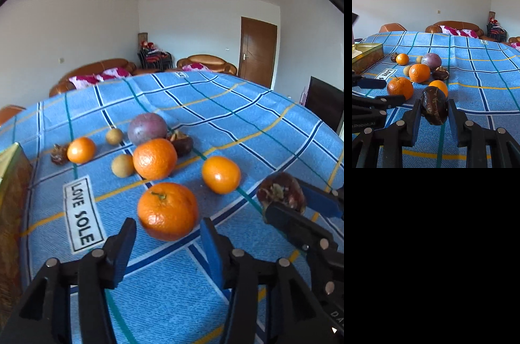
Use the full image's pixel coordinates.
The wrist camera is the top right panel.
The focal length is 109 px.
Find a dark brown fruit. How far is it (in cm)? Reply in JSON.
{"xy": [434, 105], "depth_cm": 10.4}
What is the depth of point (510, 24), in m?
2.96
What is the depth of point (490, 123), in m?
0.14
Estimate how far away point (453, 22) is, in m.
2.80
